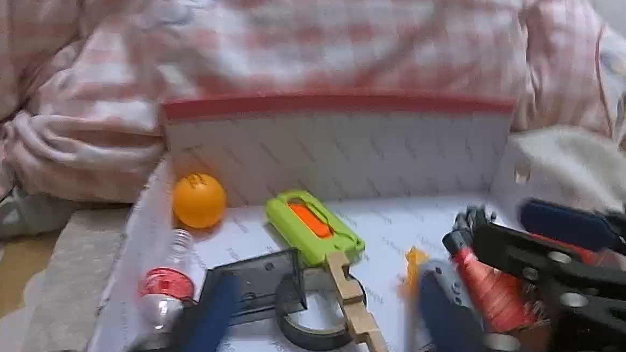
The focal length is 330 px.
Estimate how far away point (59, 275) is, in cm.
17.5
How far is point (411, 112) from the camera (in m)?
0.23
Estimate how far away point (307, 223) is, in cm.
21.8
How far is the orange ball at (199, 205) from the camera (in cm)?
22.8
